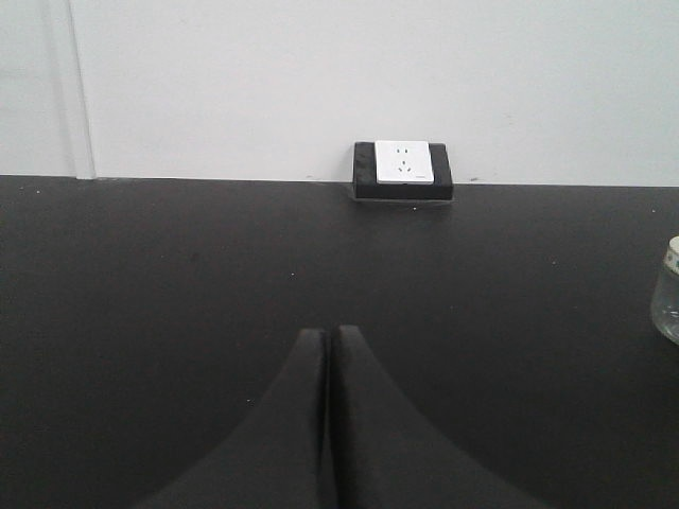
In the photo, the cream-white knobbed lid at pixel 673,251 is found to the right of the gripper.
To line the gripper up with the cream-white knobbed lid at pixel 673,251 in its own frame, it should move 11.3 inches right and 4.0 inches down.
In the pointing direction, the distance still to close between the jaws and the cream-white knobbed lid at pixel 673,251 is 11.3 inches.
